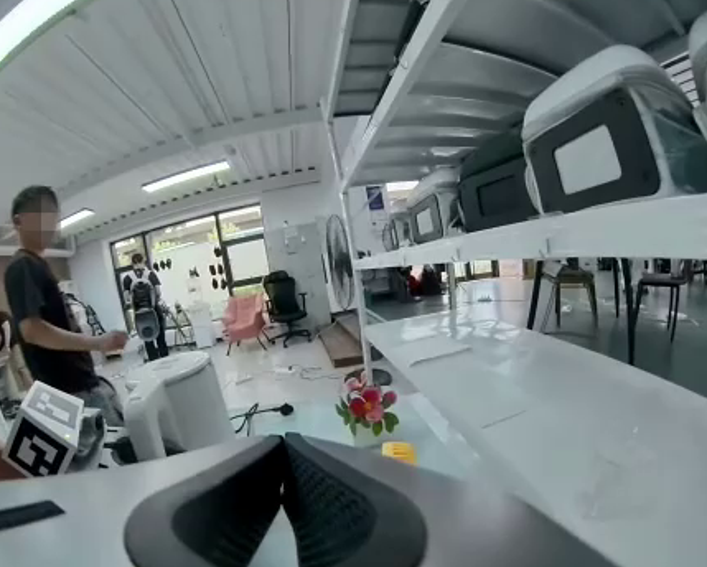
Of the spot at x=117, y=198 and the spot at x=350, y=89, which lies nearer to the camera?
spot at x=350, y=89
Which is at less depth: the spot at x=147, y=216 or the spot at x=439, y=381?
spot at x=439, y=381
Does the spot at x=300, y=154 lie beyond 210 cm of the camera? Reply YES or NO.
YES.
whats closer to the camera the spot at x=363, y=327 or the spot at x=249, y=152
spot at x=363, y=327
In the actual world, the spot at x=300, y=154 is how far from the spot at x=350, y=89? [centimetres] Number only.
297
